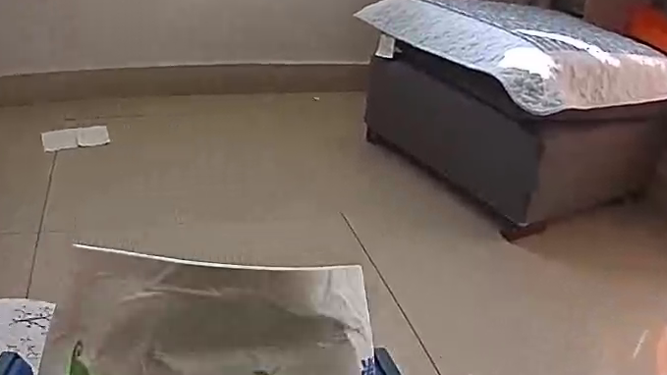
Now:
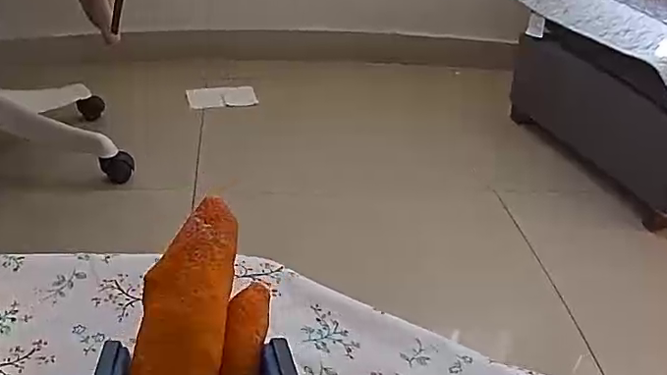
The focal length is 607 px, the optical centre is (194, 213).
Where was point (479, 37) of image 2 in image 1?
[338, 61]
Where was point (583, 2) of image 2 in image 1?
[431, 19]
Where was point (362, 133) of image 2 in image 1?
[211, 166]
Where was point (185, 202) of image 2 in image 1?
[29, 246]
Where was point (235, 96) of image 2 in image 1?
[87, 136]
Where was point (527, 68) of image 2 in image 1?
[378, 89]
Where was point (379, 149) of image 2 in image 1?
[227, 181]
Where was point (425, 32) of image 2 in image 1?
[284, 60]
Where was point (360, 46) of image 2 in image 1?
[217, 78]
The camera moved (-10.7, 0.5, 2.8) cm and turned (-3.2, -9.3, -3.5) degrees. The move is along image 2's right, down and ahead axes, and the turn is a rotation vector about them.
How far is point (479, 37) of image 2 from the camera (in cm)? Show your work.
Match in image 1: (338, 61)
Lens distortion: too large to triangulate
Depth by eye ≈ 166.2 cm
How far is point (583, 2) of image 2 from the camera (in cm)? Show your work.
Match in image 1: (431, 19)
Lens distortion: too large to triangulate
Depth by eye ≈ 103.9 cm
